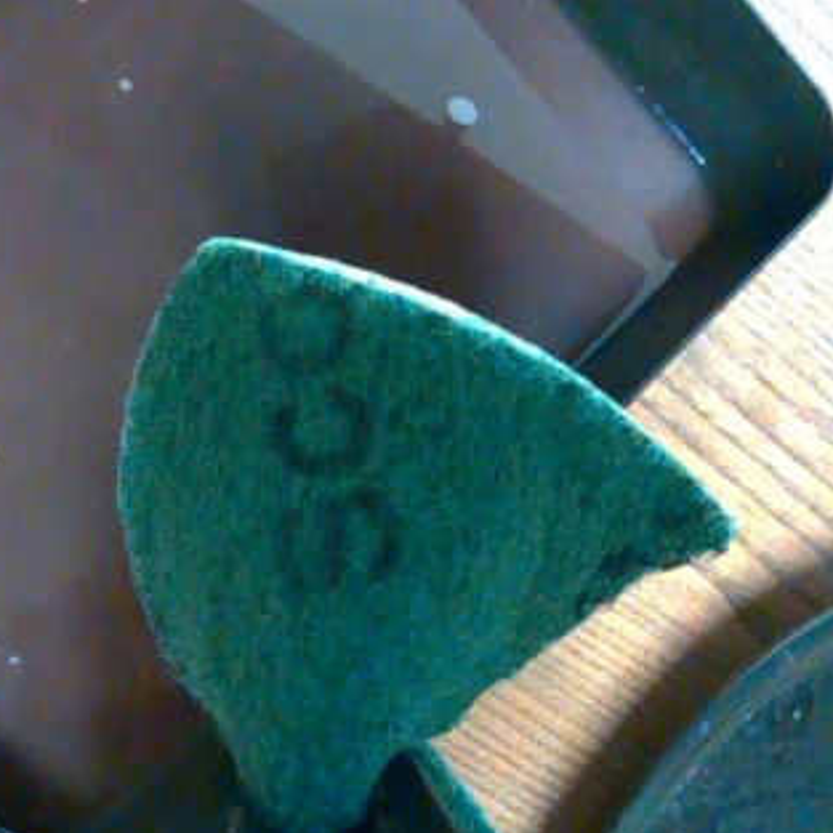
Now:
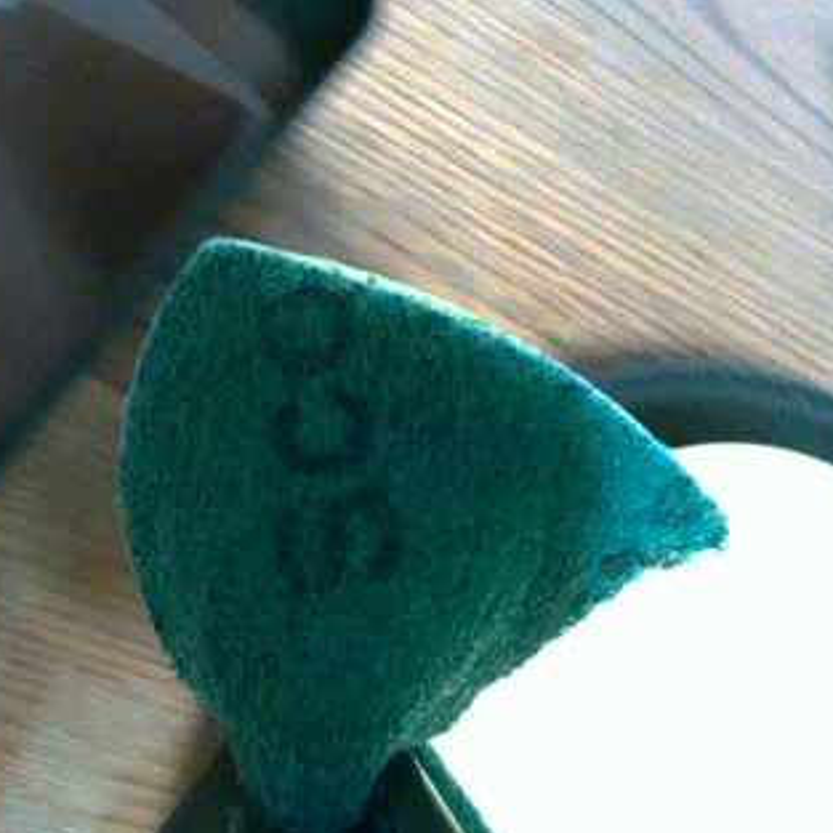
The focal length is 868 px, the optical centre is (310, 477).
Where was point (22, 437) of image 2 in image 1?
hidden
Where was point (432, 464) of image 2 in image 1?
moved
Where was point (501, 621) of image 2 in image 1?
on the gripper
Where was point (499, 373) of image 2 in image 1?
on the gripper
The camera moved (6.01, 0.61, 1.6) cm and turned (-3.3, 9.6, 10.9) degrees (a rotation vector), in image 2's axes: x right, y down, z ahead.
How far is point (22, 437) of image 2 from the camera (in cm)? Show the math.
Match in image 1: hidden, so can't triangulate
Estimated depth ≈ 20.1 cm
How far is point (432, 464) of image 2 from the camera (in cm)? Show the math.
Match in image 1: it moved, so can't triangulate
Estimated depth ≈ 7.8 cm
